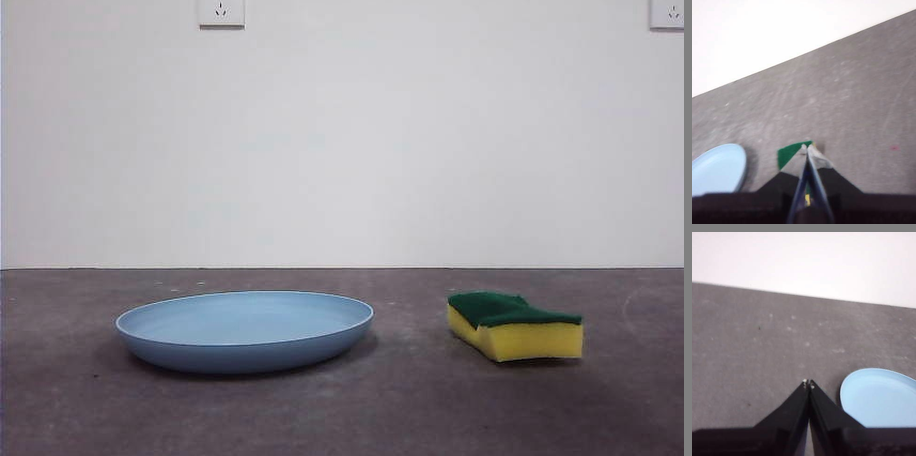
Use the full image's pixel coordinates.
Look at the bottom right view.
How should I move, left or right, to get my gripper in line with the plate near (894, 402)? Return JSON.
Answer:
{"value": "right"}
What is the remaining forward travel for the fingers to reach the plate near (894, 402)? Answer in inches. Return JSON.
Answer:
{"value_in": 8.4}
